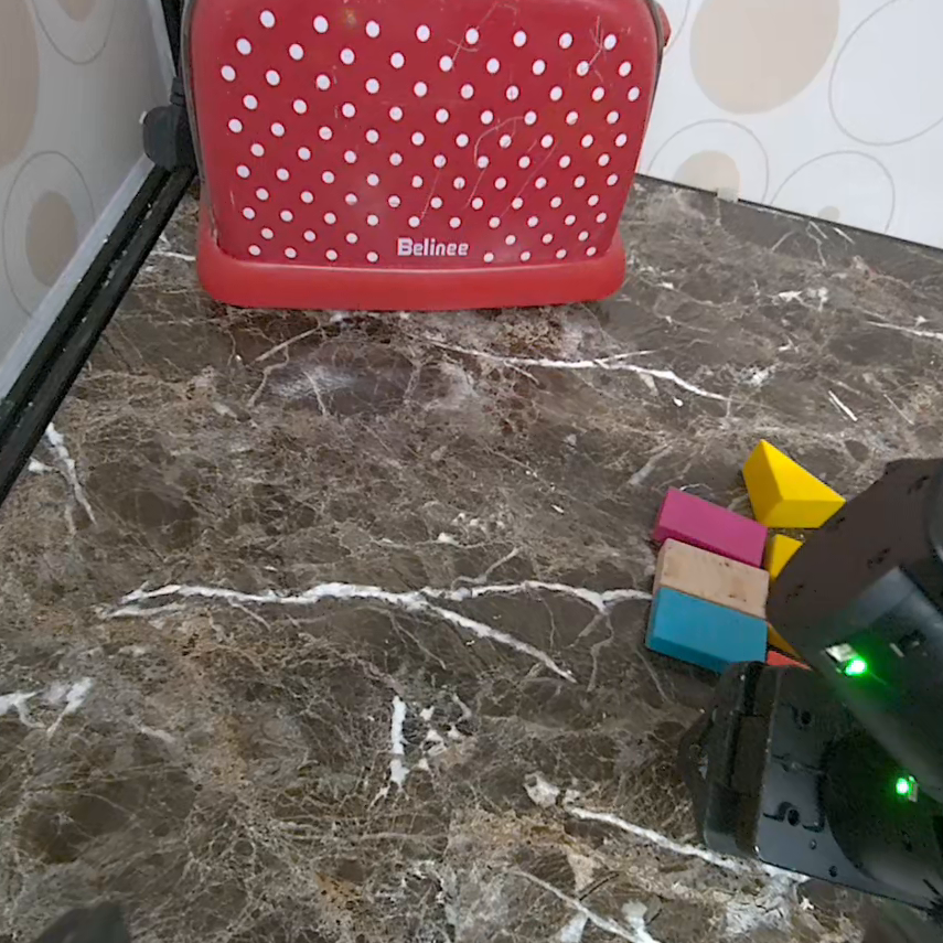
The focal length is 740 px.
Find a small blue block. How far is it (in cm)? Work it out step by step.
Pixel: (698, 631)
Opposite edges: (649, 616), (765, 654)
Apparent size = sqrt((765 - 649)^2 + (654 - 616)^2) = 122 px
Physical size: about 6.3 cm
Depth = focal length * physical size / apparent size = 740 * 6.3 / 122 = 38.2 cm
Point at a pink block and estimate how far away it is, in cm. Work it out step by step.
Pixel: (706, 525)
Opposite edges: (658, 516), (766, 537)
Apparent size = sqrt((766 - 658)^2 + (537 - 516)^2) = 110 px
Physical size: about 6.3 cm
Depth = focal length * physical size / apparent size = 740 * 6.3 / 110 = 42.4 cm
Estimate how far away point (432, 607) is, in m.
0.387
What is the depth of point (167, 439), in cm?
41.7
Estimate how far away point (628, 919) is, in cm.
32.6
